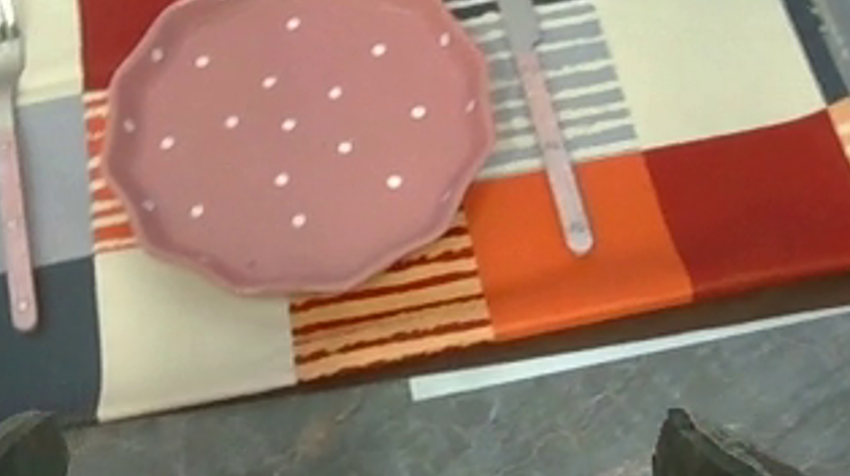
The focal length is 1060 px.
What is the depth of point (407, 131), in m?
0.529
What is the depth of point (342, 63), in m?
0.549
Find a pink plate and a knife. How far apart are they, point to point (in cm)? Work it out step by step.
Pink plate: at (301, 136), depth ≈ 53.5 cm
Knife: at (518, 9), depth ≈ 56.0 cm
Offset across the image ≈ 13.4 cm
Depth offset = 56.0 - 53.5 = 2.5 cm
Distance = √(offset across the image² + depth offset²) = √(13.4² + 2.5²) = 13.6 cm
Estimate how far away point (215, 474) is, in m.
0.479
